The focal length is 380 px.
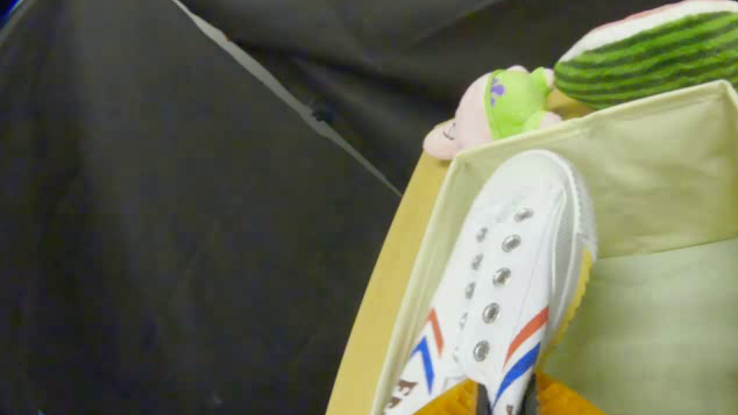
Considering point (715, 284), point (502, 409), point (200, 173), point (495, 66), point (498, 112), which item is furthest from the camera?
point (200, 173)

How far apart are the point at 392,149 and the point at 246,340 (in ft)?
2.01

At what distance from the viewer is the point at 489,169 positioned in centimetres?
24.8

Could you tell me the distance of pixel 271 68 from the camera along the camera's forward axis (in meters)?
0.82

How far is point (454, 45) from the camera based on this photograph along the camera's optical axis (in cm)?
62.2

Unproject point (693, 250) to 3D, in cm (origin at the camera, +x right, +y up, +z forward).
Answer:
(24.2, -3.7, 20.5)

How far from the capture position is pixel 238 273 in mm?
785

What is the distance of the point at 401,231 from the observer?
0.55m

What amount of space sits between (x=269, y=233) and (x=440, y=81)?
51.3 cm

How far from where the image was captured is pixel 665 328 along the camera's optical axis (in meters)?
0.19

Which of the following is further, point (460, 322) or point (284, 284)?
point (284, 284)

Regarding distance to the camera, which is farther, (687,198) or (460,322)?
(687,198)

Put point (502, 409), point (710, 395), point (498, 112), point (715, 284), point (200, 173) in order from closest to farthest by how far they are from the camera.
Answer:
1. point (502, 409)
2. point (710, 395)
3. point (715, 284)
4. point (498, 112)
5. point (200, 173)

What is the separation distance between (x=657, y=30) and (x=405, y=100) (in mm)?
557

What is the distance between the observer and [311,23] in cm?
68.4

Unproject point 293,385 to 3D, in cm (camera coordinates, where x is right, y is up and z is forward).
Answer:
(-22.3, -47.8, 81.3)

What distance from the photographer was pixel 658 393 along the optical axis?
161 mm

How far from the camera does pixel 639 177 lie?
0.19m

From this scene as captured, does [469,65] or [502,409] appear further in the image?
[469,65]

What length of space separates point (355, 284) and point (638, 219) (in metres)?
0.77

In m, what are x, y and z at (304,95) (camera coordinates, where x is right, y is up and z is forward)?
(-0.172, 0.299, 0.857)

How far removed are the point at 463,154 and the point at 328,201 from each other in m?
0.67

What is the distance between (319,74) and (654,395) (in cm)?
85.0
